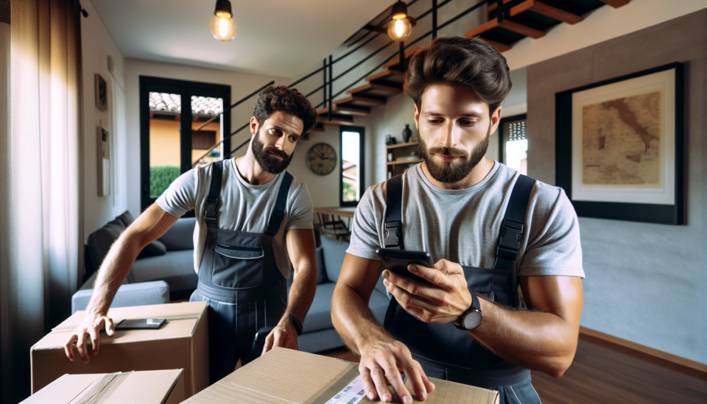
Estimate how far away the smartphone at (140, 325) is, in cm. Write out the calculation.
Edges: (116, 325), (164, 323)
Real span across the view ≈ 15.1 cm
Span in pixels = sqrt((164 - 116)^2 + (325 - 323)^2) = 48 px
Focal length ≈ 380 px
Depth = focal length * real span / span in pixels = 380 * 15.1 / 48 = 119.5 cm
